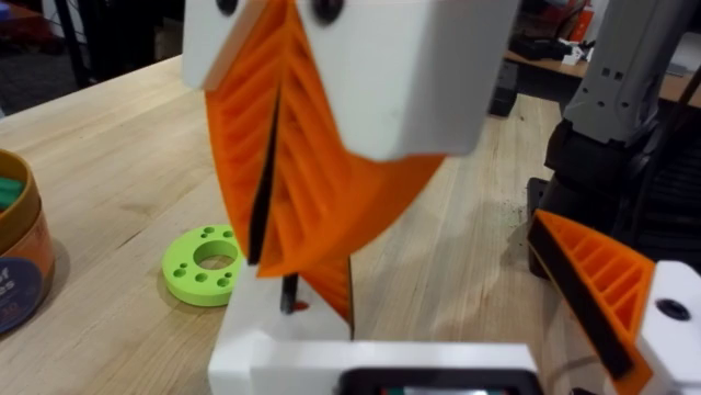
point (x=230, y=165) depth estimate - 14 centimetres
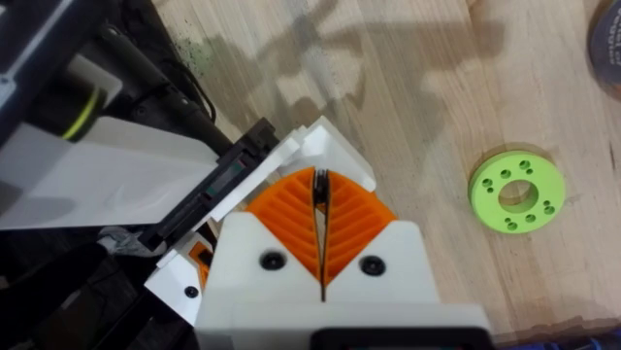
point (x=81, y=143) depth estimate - 14 centimetres
